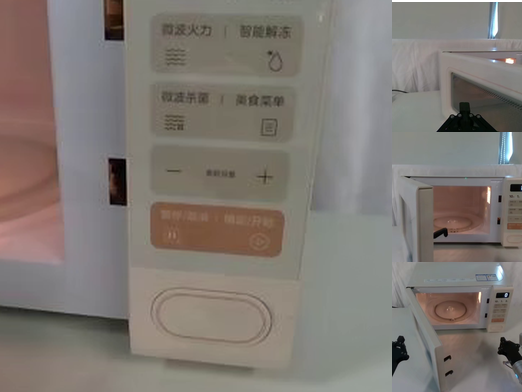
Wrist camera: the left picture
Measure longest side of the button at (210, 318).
5.7 centimetres
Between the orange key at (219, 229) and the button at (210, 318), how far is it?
4.8 centimetres
